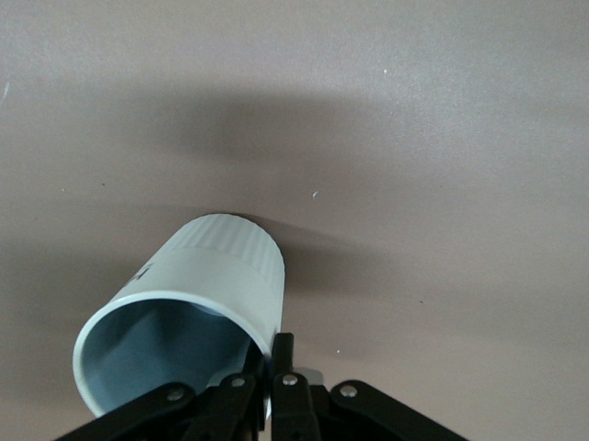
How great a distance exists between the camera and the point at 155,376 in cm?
17.1

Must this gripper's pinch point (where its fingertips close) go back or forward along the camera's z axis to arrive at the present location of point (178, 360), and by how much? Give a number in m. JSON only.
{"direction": "forward", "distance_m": 0.023}

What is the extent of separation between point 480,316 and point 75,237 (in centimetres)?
27.5

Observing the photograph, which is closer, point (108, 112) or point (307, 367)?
point (108, 112)

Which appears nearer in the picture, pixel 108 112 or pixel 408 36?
pixel 408 36

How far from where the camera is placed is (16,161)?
22.8cm

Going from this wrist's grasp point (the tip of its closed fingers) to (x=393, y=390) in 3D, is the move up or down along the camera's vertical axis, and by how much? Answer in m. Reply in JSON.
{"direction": "down", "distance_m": 0.061}

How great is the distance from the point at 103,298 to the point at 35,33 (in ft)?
0.56

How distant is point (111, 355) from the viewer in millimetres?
156

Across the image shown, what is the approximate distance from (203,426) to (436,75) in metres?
0.19

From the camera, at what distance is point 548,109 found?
19.0 cm

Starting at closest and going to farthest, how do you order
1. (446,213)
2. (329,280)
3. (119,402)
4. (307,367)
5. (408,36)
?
1. (119,402)
2. (408,36)
3. (446,213)
4. (329,280)
5. (307,367)

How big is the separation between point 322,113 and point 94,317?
150 millimetres

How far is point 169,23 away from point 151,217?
0.12 meters

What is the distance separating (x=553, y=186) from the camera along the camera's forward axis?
0.20 m

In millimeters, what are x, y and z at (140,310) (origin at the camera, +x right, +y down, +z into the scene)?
(-79, 45, 179)

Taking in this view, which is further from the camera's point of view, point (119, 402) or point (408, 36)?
point (408, 36)

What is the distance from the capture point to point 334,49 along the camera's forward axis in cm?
19.1

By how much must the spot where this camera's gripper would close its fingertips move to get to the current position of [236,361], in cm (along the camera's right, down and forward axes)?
(-2.3, 1.7, 3.2)

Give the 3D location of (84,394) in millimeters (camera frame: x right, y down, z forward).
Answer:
(-84, 68, 139)

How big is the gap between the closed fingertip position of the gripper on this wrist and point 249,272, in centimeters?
3.8

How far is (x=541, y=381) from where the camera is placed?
0.789ft

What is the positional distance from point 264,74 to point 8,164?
0.18 m

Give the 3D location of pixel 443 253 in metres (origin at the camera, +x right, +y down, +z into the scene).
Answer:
(0.091, 0.019, 0.220)

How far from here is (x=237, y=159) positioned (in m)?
0.21

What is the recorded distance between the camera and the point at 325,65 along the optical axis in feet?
0.64

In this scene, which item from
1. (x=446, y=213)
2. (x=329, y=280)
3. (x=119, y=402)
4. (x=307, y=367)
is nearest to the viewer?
(x=119, y=402)
